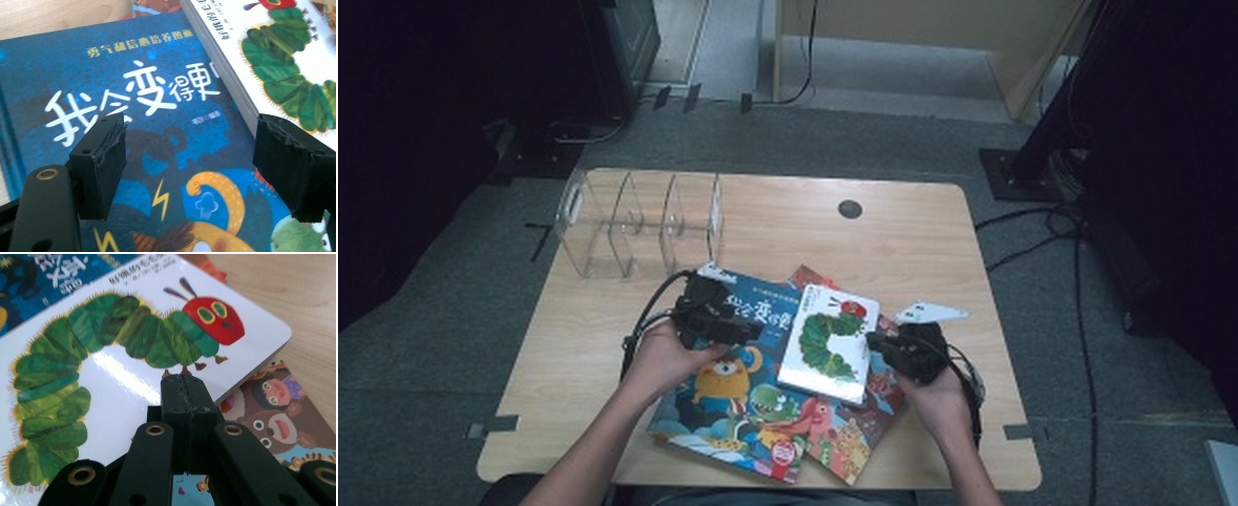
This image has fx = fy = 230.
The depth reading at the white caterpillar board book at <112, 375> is 12.8 cm.
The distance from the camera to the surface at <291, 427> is 12.5 cm.
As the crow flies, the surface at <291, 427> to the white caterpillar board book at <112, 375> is 10.2 cm.
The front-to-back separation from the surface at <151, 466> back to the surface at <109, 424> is 6.2 cm.
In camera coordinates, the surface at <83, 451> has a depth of 10.9 cm.
